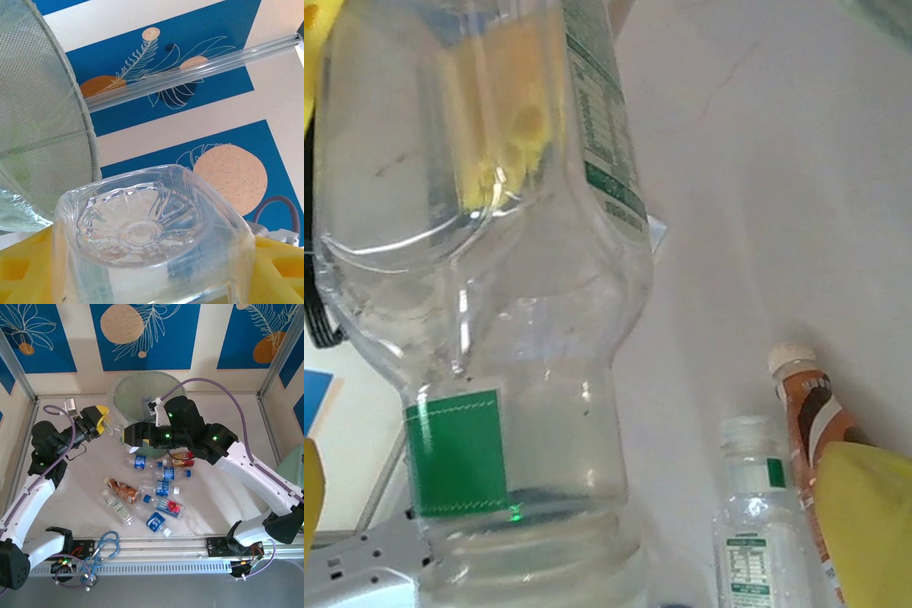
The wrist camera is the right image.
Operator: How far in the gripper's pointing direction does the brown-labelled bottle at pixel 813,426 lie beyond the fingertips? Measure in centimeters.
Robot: approximately 20.3 cm
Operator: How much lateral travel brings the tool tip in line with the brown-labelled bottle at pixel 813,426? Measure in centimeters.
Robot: 15.8 cm to the right
